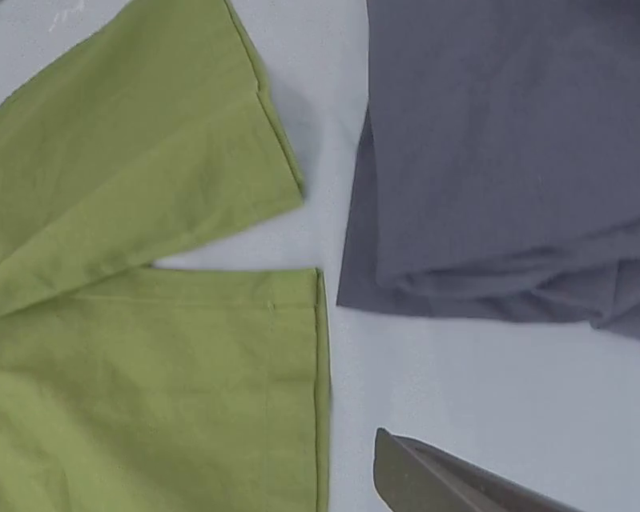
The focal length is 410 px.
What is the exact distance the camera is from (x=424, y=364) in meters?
0.16

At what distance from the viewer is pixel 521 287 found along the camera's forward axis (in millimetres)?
140

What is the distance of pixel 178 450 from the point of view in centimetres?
17.2

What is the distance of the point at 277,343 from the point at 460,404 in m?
0.08

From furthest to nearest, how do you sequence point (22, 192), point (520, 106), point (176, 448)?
point (22, 192) > point (176, 448) > point (520, 106)

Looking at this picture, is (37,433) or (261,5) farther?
(261,5)

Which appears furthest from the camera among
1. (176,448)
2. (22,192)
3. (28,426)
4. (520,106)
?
(22,192)

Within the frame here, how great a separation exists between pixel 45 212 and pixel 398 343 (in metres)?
0.22

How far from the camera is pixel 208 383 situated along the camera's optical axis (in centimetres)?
17.9

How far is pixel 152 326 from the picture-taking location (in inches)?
7.71

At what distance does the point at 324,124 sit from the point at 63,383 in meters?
0.20

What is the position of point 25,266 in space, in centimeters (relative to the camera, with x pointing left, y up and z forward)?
(16.5, -0.7, 19.6)

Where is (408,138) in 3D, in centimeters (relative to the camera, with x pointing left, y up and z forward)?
(-3.6, 4.5, 16.5)

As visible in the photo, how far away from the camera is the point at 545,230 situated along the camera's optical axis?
0.426 ft

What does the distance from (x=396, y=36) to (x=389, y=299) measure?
4.48 inches

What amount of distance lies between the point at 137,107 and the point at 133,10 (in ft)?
0.35

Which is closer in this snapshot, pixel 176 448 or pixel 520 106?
pixel 520 106

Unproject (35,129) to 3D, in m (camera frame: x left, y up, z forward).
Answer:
(0.198, 0.094, 0.242)

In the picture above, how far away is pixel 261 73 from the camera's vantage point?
0.729 feet

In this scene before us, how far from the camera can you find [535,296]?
145mm

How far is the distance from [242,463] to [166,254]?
0.357ft

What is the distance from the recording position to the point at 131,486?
0.17 m
